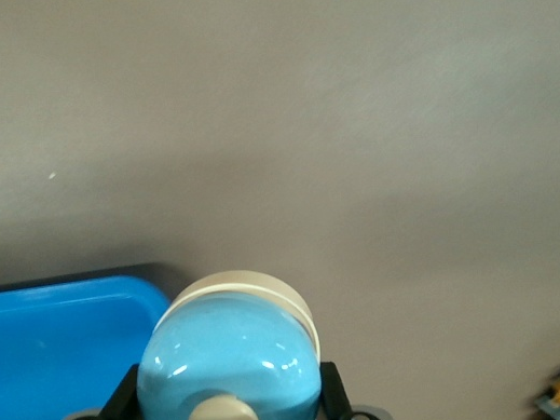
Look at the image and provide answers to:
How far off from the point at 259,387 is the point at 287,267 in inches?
7.83

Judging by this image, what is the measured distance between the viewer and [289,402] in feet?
0.373

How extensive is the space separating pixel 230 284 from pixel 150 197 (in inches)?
7.08

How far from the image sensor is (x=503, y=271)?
317 mm

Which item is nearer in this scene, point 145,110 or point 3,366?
point 145,110

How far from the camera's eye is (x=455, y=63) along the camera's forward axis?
292mm

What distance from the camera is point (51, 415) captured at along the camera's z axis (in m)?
0.318

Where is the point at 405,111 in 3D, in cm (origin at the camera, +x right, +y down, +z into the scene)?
(8.6, -6.8, 29.6)

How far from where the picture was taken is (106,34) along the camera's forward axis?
278mm

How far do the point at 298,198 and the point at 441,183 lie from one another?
0.339ft

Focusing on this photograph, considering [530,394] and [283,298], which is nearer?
[283,298]

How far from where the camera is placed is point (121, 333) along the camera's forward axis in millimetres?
309

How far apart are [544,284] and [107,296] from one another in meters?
0.319

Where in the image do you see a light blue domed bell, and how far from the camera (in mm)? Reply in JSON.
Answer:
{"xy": [232, 384], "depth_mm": 110}

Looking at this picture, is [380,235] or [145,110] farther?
[380,235]

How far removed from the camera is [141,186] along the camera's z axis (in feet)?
0.968

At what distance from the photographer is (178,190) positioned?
29.7 cm

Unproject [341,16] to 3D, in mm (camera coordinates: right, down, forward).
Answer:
(40, -128, 284)
